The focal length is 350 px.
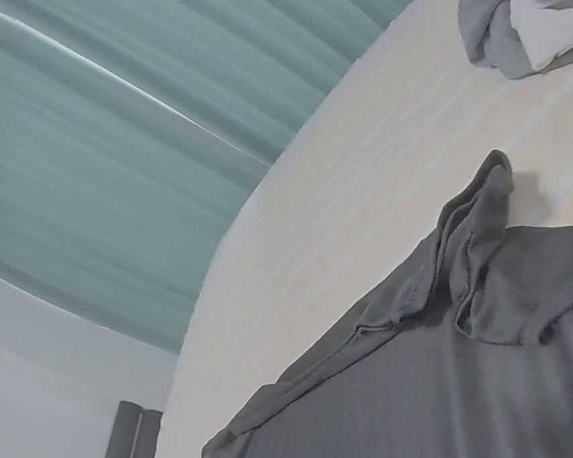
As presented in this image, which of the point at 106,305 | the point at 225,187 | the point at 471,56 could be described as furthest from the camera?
the point at 106,305

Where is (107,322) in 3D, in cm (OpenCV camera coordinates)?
(-129.0, 59.3, 240.4)

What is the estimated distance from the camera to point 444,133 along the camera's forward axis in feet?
1.120

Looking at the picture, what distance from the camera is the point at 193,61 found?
1.462 meters

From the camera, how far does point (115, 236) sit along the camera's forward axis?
78.23 inches

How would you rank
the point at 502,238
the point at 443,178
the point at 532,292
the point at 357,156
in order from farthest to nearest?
the point at 357,156 → the point at 443,178 → the point at 502,238 → the point at 532,292

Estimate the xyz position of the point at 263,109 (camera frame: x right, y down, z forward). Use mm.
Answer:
(-113, -516, 1558)

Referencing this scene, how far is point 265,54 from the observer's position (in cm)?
142.4

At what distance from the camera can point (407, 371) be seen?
21.3 centimetres

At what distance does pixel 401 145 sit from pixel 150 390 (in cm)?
248.5

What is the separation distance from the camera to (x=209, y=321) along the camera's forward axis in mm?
935

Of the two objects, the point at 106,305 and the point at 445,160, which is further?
the point at 106,305

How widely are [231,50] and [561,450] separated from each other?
63.18 inches

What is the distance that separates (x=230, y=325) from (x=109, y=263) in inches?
66.55

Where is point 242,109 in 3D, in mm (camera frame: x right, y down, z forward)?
(-203, -515, 1562)

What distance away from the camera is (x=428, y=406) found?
18.0 centimetres

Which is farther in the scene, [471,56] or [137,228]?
[137,228]

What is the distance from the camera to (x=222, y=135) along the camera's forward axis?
1.637 metres

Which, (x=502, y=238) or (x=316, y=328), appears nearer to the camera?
(x=502, y=238)

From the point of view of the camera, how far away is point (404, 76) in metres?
0.574

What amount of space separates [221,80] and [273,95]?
0.738 feet

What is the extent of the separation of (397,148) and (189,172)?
1462 mm

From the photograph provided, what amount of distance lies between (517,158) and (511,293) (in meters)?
0.124
